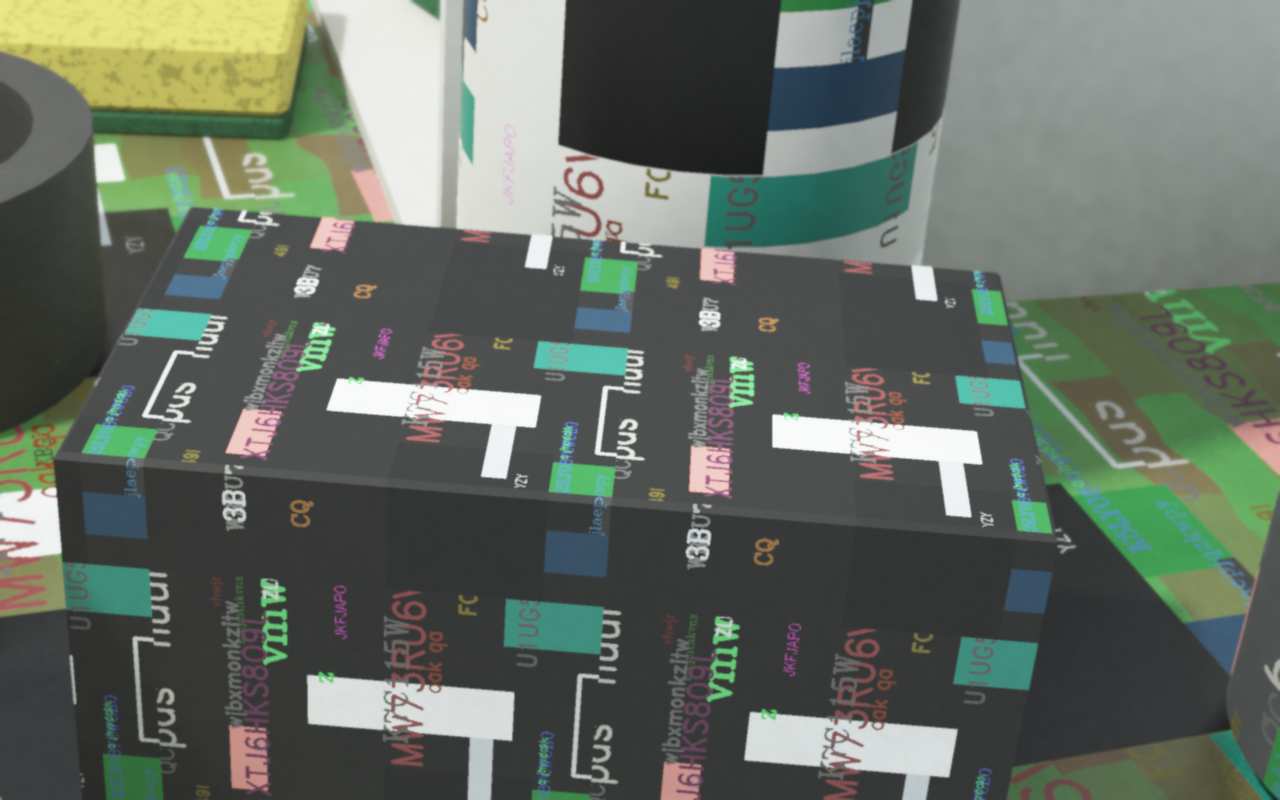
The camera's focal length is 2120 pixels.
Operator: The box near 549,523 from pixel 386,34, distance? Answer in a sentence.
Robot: It comes to 13.9 inches.
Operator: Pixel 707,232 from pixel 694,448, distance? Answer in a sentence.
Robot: It comes to 3.3 inches.
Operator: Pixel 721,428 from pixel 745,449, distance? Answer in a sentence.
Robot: It comes to 0.2 inches.
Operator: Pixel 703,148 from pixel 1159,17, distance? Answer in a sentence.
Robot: It comes to 6.3 inches.
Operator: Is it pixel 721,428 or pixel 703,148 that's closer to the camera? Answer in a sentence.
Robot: Pixel 721,428 is in front.
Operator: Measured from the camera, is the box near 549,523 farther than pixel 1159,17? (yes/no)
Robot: No
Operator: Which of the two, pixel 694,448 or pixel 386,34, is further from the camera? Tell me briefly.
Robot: Pixel 386,34, by depth.
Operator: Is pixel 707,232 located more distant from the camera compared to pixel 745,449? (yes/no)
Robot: Yes
